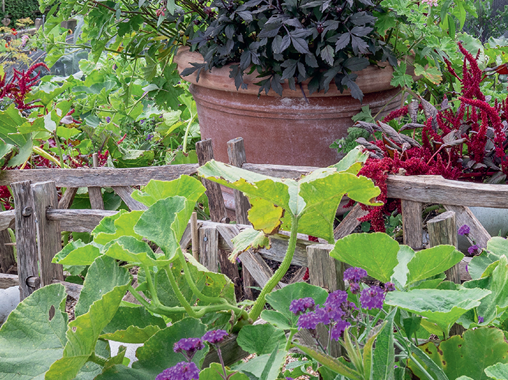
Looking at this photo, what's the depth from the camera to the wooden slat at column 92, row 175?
295.5 cm.
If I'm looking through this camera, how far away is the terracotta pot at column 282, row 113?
310.2 cm.
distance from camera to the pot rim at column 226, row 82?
315.4 cm.
